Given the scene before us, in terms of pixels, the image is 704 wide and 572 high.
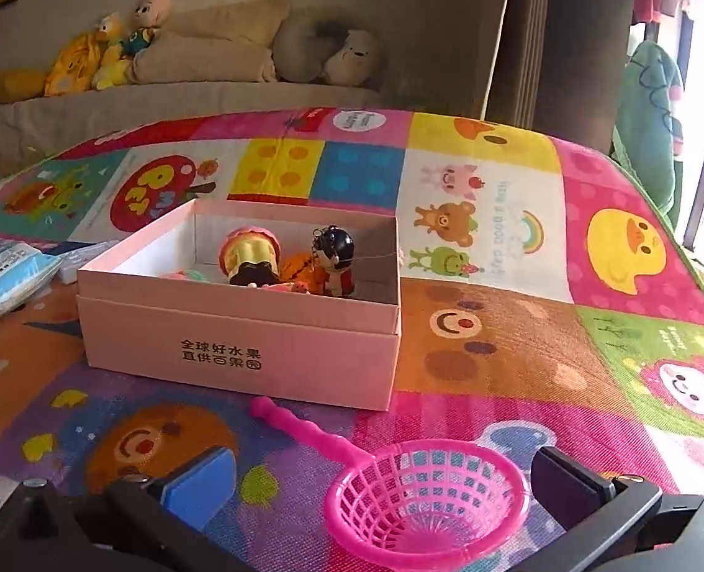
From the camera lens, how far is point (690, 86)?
2.188m

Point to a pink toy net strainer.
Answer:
(426, 503)

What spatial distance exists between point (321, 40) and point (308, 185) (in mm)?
909

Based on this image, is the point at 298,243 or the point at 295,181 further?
the point at 295,181

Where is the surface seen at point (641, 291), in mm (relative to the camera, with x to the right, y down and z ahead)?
(336, -2, 465)

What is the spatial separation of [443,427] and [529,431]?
52 millimetres

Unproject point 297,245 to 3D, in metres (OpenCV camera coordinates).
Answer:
(-0.050, -0.038, 0.429)

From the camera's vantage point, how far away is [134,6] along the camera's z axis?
4.362 feet

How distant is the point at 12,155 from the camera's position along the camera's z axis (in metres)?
1.339

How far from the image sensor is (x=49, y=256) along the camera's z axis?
350 millimetres

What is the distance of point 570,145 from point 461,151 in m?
0.181

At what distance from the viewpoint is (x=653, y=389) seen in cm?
32.0

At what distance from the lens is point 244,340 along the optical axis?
0.251m

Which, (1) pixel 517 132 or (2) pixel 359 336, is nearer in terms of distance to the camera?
(2) pixel 359 336

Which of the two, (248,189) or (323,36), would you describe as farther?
(323,36)

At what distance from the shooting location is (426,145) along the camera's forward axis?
0.562m

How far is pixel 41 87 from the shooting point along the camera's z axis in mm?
1410

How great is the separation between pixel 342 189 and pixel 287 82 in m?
0.832
